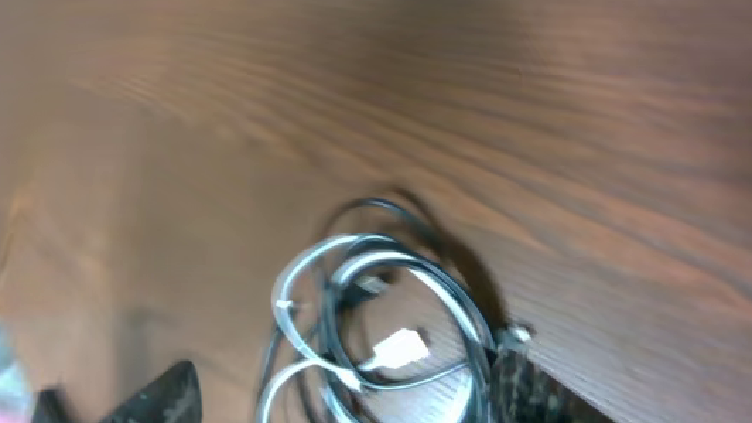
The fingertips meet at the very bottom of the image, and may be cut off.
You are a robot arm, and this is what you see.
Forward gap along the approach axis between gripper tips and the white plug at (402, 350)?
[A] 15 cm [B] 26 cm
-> A
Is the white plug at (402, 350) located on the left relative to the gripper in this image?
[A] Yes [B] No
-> B
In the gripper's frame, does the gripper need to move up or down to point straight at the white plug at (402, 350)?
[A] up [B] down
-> B
